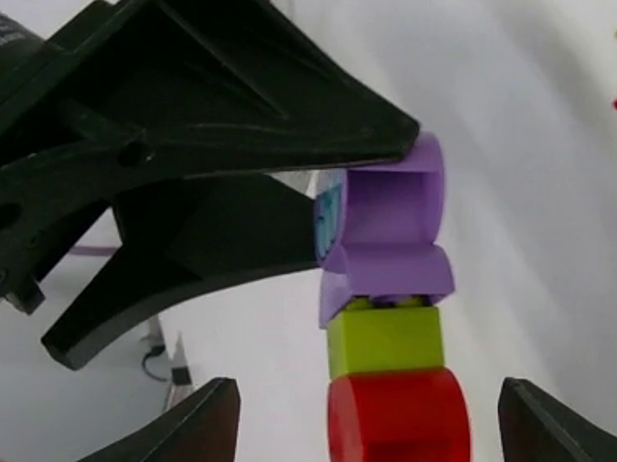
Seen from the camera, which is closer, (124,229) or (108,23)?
(108,23)

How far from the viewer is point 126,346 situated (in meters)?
1.433

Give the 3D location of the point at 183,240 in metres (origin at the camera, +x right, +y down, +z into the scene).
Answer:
(-0.046, 0.004, 0.245)

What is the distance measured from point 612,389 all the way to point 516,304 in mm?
70

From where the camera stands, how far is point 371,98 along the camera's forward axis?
0.194 m

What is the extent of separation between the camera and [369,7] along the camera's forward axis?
453 mm

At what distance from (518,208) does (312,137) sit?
6.82 inches

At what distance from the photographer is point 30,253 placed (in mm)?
198

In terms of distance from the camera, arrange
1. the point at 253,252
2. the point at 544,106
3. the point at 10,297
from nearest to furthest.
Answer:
1. the point at 10,297
2. the point at 253,252
3. the point at 544,106

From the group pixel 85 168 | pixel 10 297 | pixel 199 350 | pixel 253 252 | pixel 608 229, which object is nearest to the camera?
pixel 85 168

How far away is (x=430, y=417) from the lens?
0.570ft

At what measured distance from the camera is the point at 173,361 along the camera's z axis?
1.030m

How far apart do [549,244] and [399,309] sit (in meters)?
0.142

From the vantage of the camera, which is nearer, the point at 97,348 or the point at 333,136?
the point at 333,136

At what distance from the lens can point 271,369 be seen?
0.637 meters

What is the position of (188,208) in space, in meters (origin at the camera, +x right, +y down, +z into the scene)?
(-0.045, -0.008, 0.252)

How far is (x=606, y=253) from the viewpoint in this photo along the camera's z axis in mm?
270

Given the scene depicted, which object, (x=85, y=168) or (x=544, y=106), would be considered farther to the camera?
(x=544, y=106)

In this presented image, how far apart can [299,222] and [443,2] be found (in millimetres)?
196

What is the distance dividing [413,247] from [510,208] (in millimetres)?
150

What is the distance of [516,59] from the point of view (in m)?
0.322

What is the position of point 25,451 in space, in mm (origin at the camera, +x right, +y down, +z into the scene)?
(-672, 525, 1547)

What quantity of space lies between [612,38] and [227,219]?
0.178 m
